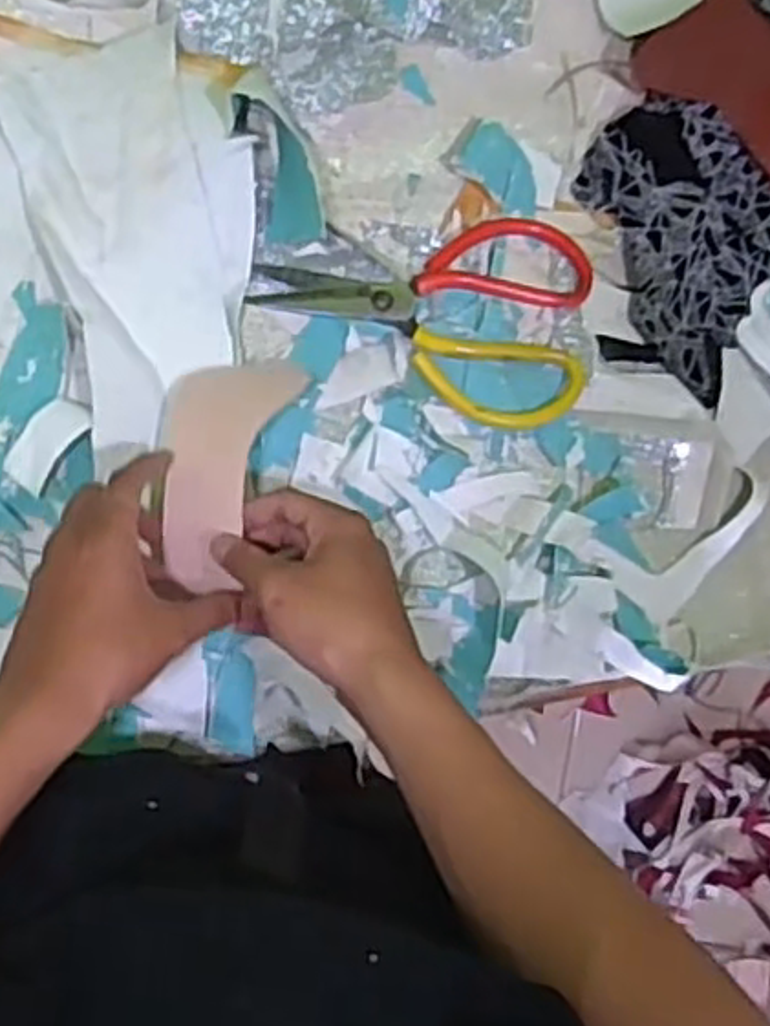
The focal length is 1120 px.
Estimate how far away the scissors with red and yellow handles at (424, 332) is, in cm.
66.4
